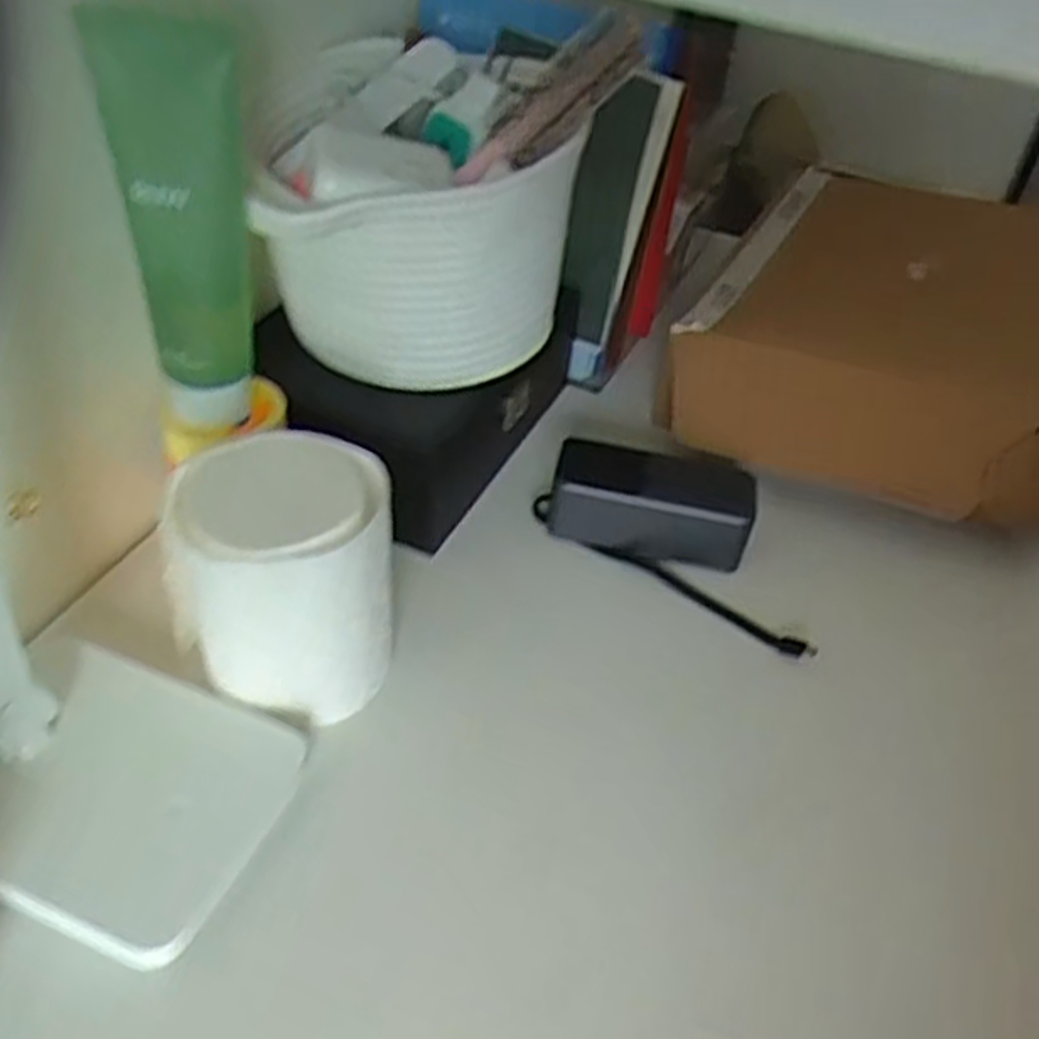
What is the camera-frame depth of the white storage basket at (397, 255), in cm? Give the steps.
Opposite edges: (399, 41), (399, 390)
Real span parallel to the image plane ≈ 21.4 cm
Span in the image = 390 - 41 = 349 px
Focal length ≈ 980 px
Distance = focal length * real span / span in the image = 980 * 21.4 / 349 = 60.1 cm
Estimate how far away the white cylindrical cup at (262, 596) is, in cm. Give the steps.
Opposite edges: (274, 429), (274, 710)
Real span parallel to the image plane ≈ 14.3 cm
Span in the image = 710 - 429 = 281 px
Distance = focal length * real span / span in the image = 980 * 14.3 / 281 = 49.9 cm
